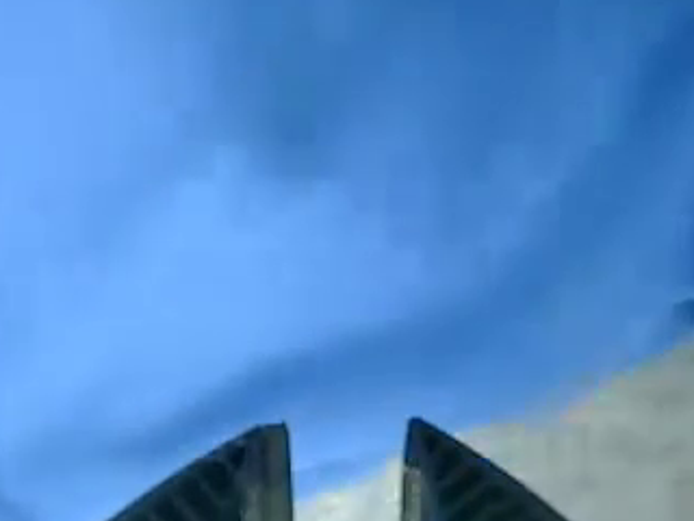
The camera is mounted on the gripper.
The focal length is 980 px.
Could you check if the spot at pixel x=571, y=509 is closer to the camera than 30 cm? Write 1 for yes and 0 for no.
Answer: 1
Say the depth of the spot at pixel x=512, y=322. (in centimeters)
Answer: 17.7 cm
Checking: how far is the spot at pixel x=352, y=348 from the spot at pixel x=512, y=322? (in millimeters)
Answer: 30 mm
